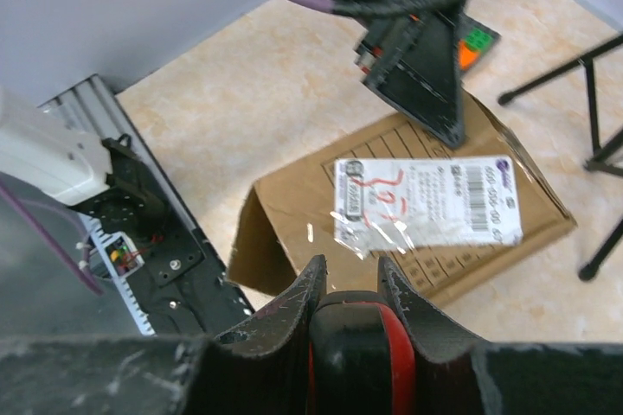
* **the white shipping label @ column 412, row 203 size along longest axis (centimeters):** 12.9
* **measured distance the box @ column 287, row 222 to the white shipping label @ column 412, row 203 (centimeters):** 8.9
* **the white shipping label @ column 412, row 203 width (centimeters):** 6.4
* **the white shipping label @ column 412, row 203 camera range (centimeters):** 26.7
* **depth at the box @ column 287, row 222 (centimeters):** 26.5
